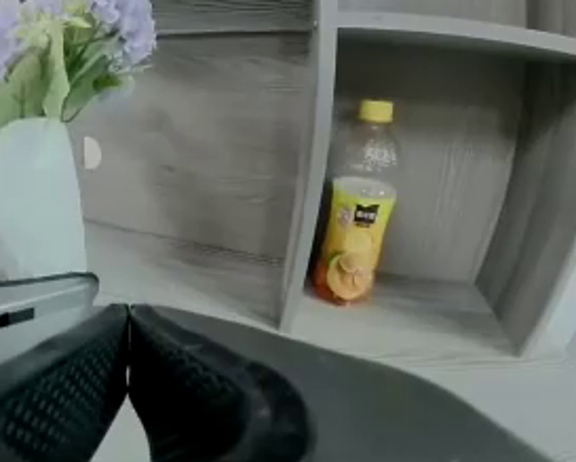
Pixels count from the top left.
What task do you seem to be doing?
Possibly reaching for the drink bottle
From the camera's point of view, is the point at x=22, y=332 more than 3.5 centimeters away?
Yes
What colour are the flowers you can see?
The flowers are light purple.
Which is further off, the point at x=17, y=180 or the yellow bottle at x=357, y=216?
The yellow bottle at x=357, y=216
How far does the camera sit from the vase at x=39, y=199?
16.4 centimeters
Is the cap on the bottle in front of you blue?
No, the bottle's cap is yellow.
Depth comparison between the point at x=108, y=91 and the point at x=387, y=260: which is farther?
The point at x=387, y=260
